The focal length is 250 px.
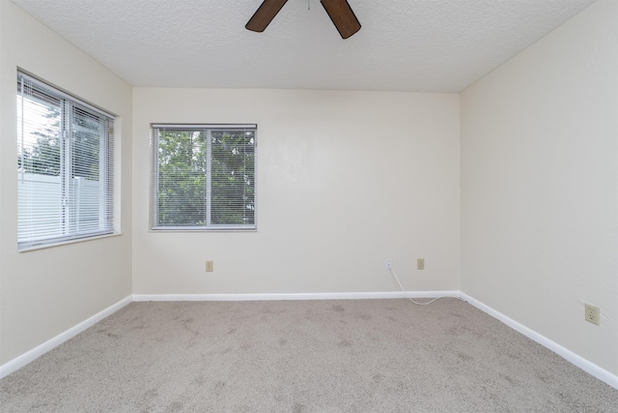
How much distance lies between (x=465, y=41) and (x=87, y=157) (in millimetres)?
3229

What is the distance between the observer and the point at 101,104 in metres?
2.23

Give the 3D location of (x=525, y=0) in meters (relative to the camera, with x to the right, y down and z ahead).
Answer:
(1.31, -1.24, 1.50)

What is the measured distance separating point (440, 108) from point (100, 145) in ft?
11.4

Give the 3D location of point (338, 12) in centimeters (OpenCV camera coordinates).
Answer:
(15, -100, 128)

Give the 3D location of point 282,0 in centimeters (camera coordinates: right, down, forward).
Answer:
(-13, -101, 122)

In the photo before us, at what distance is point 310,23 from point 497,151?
6.35 feet

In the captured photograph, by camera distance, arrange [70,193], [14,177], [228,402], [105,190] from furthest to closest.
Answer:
[105,190] → [70,193] → [14,177] → [228,402]

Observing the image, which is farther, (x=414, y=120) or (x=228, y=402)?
(x=414, y=120)

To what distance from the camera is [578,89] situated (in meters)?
1.61

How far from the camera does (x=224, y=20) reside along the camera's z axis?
1671 mm

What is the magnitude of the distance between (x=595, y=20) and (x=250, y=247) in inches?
121

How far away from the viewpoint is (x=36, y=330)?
5.51 feet

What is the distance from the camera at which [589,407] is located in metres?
1.28

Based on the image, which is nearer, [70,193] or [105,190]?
[70,193]

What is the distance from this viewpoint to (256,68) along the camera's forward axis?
7.38ft

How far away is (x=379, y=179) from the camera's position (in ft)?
8.97

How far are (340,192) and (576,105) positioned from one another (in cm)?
185

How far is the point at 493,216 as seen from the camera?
2.31m

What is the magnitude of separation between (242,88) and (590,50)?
107 inches

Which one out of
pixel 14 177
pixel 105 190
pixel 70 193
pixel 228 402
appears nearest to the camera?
pixel 228 402

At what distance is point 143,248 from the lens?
104 inches

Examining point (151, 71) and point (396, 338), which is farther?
point (151, 71)
